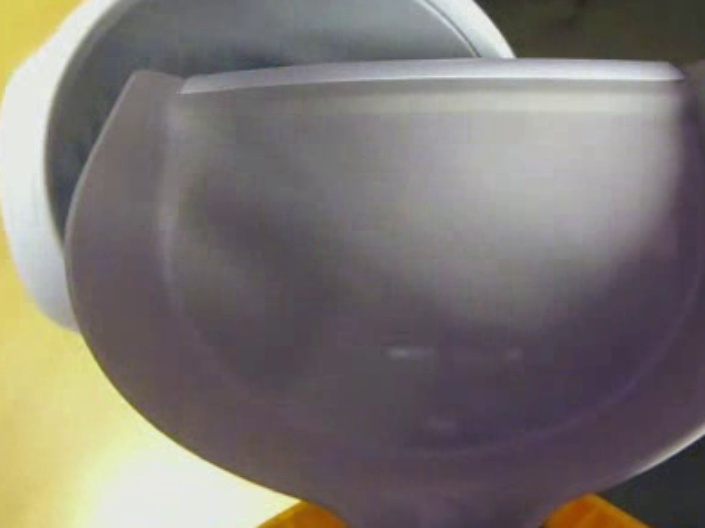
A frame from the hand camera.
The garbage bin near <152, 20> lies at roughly 22.8 centimeters from the camera.
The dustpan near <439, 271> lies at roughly 17.3 centimeters from the camera.
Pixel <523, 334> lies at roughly 16.5 centimeters from the camera.
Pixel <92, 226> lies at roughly 15.5 centimeters from the camera.
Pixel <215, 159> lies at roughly 18.5 centimeters from the camera.
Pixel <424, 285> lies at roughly 17.3 centimeters from the camera.
